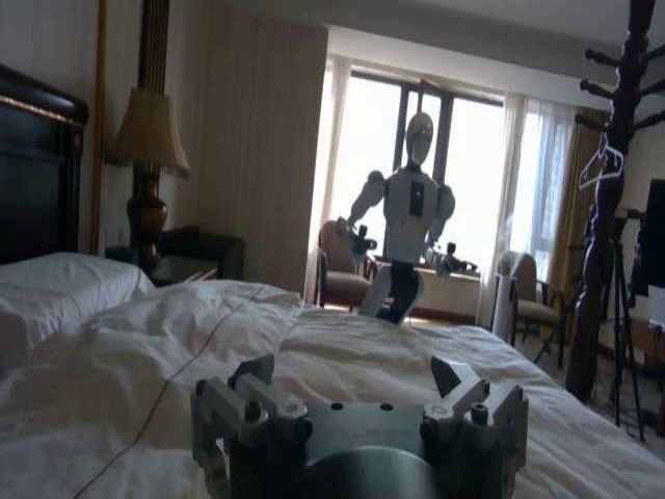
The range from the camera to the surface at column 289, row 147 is 3.4 m.
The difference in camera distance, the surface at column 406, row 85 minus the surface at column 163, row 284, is 2.9 m.
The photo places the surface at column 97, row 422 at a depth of 0.6 m.
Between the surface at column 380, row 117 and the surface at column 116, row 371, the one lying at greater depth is the surface at column 380, row 117.
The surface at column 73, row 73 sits 1.6 m from the camera.
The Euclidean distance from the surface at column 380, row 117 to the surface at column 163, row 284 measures 3.6 m.
